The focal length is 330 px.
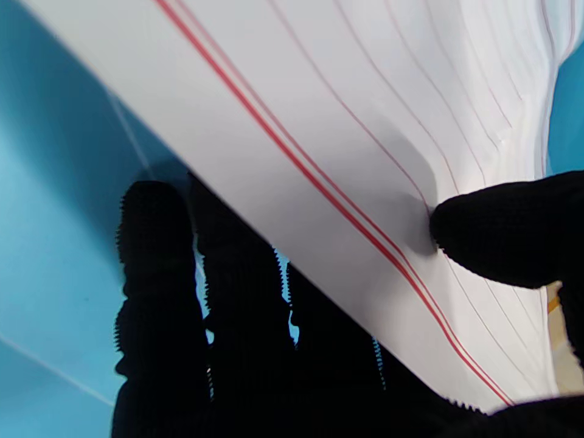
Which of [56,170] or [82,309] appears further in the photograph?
[82,309]

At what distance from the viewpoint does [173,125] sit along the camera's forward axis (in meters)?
0.086

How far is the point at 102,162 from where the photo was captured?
8.6 cm

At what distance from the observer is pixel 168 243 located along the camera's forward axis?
93mm

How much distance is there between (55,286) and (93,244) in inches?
0.65

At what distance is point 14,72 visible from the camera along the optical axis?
67 millimetres

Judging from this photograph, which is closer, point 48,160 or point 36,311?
point 48,160

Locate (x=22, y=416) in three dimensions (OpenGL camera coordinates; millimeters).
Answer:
(-91, -67, -120)

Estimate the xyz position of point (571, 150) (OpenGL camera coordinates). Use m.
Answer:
(0.162, 0.040, -0.178)

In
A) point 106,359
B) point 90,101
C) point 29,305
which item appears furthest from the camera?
point 106,359

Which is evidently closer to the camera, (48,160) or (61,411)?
(48,160)

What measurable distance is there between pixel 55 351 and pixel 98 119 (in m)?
0.078

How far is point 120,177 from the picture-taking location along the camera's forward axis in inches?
3.57

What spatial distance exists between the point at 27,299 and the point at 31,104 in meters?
0.055

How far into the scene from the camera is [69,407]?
13.1 cm

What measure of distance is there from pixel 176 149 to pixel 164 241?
0.082 feet

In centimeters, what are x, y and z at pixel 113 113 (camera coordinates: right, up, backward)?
(-4.1, 2.5, -8.1)

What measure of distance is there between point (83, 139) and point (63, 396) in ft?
0.325

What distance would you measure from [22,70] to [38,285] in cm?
5.7

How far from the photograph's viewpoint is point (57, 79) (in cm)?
7.1

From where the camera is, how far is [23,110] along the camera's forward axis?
2.83 inches

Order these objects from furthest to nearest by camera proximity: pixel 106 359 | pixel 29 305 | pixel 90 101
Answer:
pixel 106 359
pixel 29 305
pixel 90 101

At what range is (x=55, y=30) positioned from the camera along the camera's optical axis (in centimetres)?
6.6
